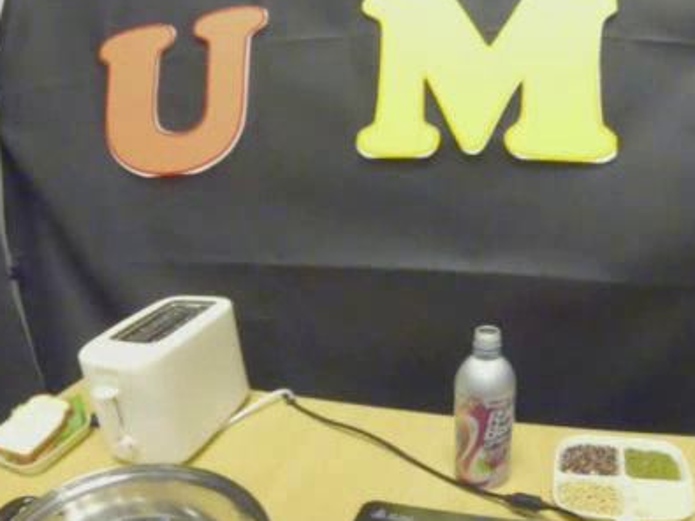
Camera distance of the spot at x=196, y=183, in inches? 34.8
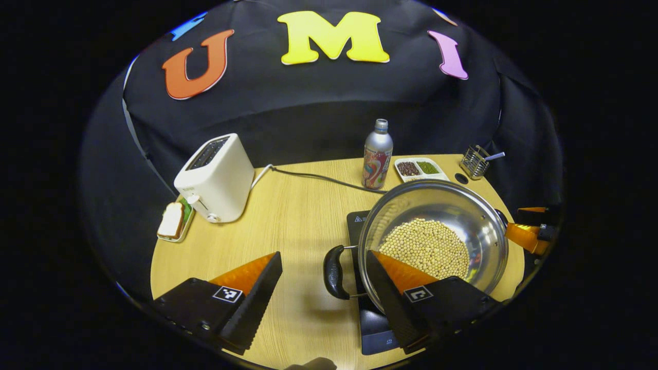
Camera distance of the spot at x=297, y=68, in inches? 13.5
